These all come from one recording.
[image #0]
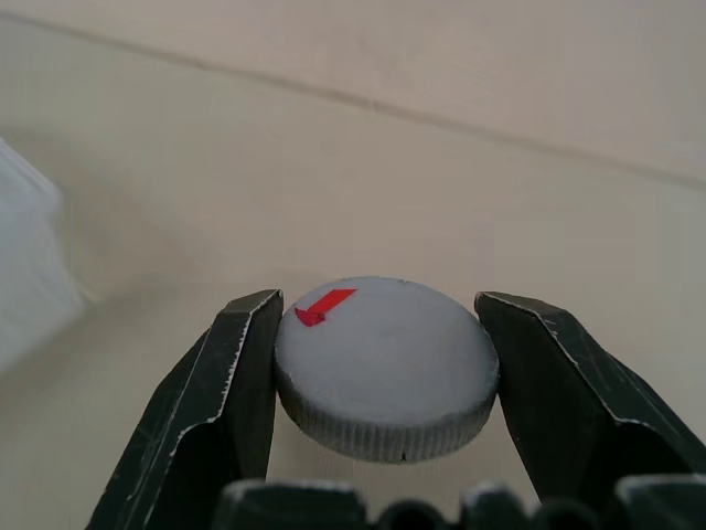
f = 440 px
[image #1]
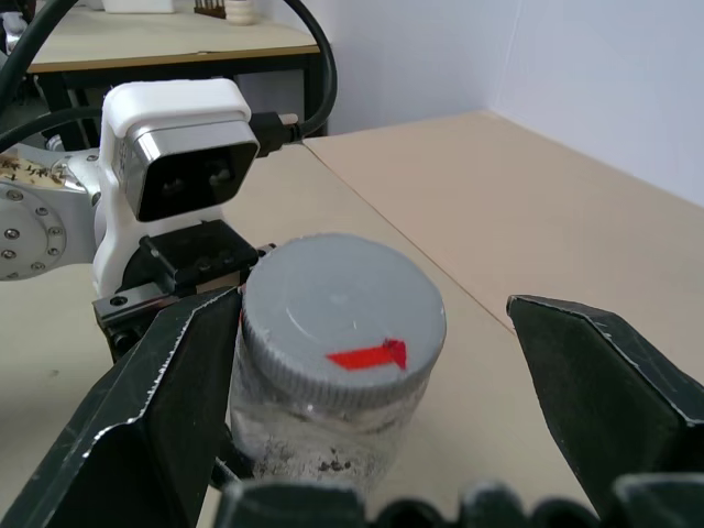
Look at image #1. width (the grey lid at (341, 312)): 1.7 inches.
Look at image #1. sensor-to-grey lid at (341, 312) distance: 3.7 inches.
